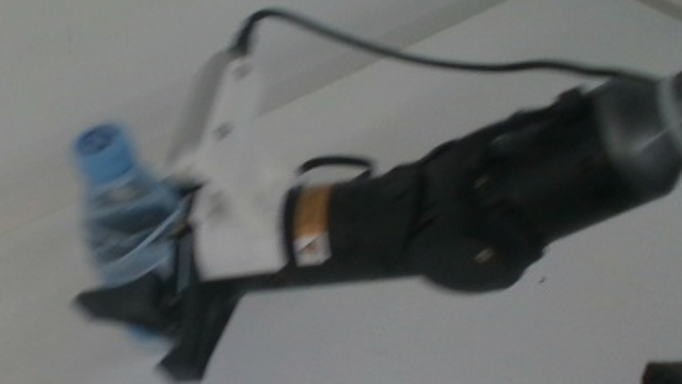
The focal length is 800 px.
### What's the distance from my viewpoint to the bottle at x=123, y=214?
Approx. 447 millimetres

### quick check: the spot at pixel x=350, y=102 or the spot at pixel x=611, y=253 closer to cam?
The spot at pixel x=611, y=253

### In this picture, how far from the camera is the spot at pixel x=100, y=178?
Approx. 442 millimetres

